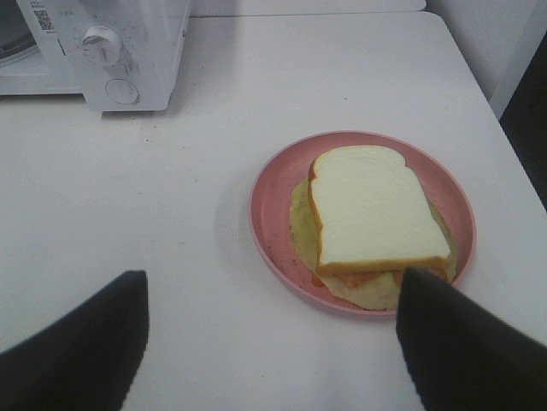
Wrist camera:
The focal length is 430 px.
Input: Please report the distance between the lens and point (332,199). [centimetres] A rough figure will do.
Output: 38
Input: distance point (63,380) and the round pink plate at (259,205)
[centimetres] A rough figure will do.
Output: 36
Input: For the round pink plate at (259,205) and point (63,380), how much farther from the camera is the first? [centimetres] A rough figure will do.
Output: 36
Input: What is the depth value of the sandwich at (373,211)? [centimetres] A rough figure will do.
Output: 38
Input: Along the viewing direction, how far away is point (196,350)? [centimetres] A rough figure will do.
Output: 35
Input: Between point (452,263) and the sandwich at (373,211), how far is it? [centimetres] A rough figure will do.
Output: 8
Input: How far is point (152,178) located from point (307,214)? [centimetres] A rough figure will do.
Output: 18
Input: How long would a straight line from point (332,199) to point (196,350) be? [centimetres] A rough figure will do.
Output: 17
